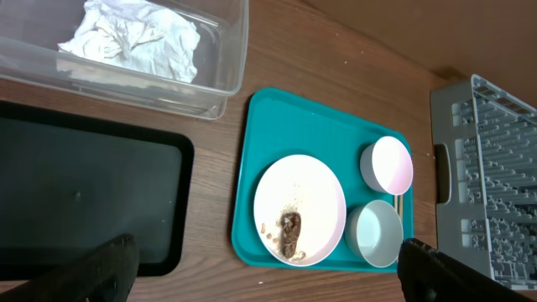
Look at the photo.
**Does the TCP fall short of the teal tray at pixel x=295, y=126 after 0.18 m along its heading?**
yep

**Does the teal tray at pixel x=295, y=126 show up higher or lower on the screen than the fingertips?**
higher

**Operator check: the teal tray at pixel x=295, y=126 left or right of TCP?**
right

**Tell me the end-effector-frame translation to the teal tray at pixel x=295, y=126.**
right: 0.049 m, then down: 0.113 m, then forward: 0.416 m

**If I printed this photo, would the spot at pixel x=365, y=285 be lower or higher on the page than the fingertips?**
lower

